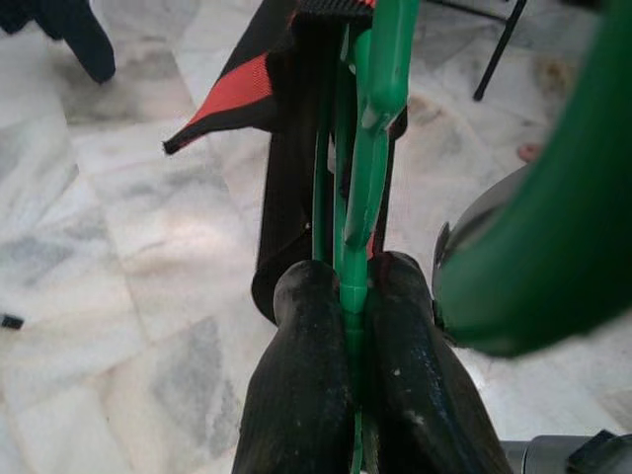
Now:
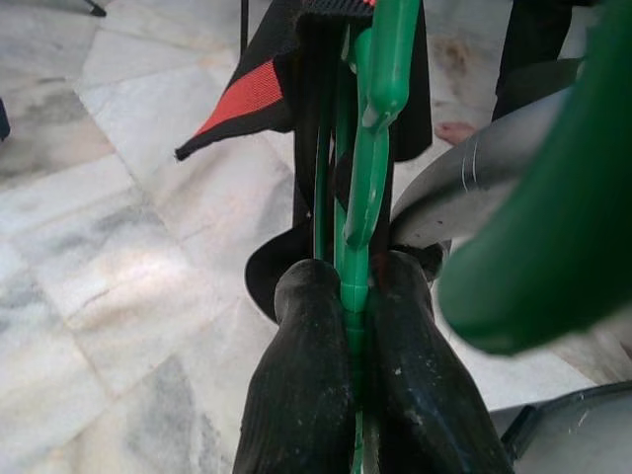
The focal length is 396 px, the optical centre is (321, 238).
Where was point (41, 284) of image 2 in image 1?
[108, 223]
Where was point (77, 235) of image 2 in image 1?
[147, 185]
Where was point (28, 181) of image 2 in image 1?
[115, 127]
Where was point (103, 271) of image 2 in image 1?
[163, 222]
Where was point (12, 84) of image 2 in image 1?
[121, 36]
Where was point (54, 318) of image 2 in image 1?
[112, 257]
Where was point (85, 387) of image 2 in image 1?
[126, 327]
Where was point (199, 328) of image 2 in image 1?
[241, 296]
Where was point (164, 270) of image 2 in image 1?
[219, 234]
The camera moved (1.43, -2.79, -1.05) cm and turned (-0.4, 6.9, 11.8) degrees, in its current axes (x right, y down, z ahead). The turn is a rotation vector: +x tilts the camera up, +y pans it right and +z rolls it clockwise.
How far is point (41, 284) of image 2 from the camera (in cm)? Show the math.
Match in image 1: (108, 223)
Lens distortion: small
With the camera's turn undone = (108, 223) rotated by (0.4, -6.9, -11.8) degrees = (44, 271)
Shift in y = 271 - 284 = -13 px
Pixels from centre = 271 - 238 = 33 px
Depth = (focal length × move down - pixels from centre × move ahead) / shift = (396 × (-2.79) - 33 × (-1.05)) / (-13) = (-1104.84 - (-34.65)) / (-13) = -1070.19 / (-13) = 82.3 cm
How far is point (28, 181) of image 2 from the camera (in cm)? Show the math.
Match in image 1: (115, 127)
Lens distortion: too large to triangulate
Depth by eye ≈ 92.2 cm
